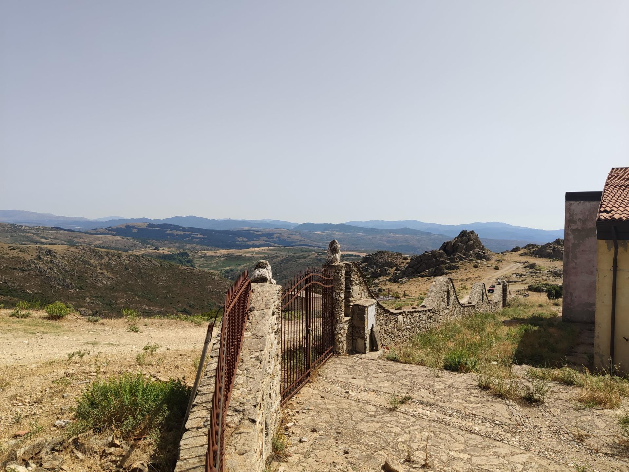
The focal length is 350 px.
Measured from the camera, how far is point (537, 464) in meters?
4.61

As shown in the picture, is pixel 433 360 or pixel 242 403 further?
pixel 433 360

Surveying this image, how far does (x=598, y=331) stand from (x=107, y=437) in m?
12.1

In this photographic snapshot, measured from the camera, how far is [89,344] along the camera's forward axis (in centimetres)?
1037

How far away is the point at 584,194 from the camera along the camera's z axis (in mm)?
16703

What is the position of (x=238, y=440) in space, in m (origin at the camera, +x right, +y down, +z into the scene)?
(-0.75, 2.02, 3.45)

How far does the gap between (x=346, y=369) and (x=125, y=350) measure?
6265 millimetres

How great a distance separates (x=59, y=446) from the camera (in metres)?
4.23

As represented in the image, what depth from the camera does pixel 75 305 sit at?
34.9 m

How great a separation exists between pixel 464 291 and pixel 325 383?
2496 centimetres

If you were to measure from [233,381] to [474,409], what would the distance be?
15.2 ft

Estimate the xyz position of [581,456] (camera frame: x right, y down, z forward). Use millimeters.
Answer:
(3697, 3044, 4832)

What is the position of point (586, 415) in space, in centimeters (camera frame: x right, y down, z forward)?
(471, 310, 605)

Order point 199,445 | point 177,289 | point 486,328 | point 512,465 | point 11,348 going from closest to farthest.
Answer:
1. point 199,445
2. point 512,465
3. point 11,348
4. point 486,328
5. point 177,289

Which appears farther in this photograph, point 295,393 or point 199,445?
point 295,393

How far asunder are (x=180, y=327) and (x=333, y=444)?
12.6 meters

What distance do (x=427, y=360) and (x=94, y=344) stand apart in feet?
31.7

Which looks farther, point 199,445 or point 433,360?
point 433,360

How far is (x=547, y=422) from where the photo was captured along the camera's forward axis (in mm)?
5785

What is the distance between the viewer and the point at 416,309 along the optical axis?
1393 cm

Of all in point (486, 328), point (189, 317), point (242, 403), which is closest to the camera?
point (242, 403)

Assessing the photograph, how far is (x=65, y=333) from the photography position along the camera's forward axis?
11.7 metres

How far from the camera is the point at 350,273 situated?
10.0 metres
